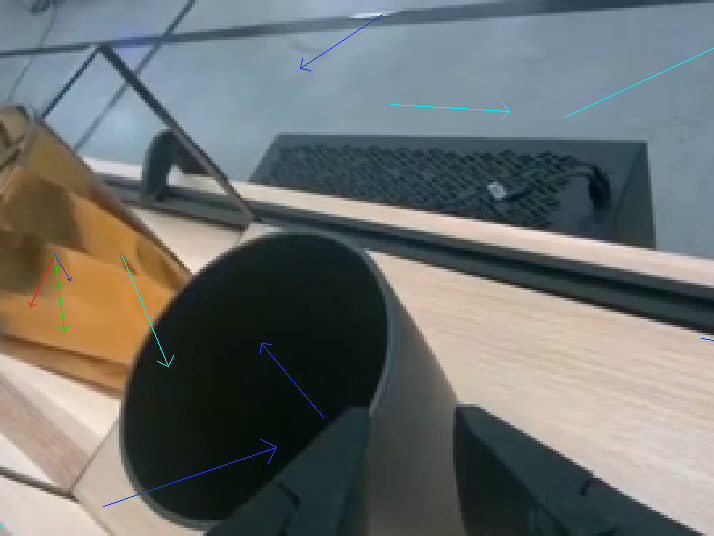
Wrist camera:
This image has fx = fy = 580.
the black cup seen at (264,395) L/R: Left.
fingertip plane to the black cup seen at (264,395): 72 millimeters.
